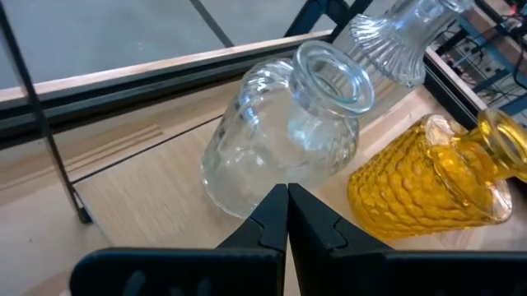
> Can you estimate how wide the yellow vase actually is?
9 cm
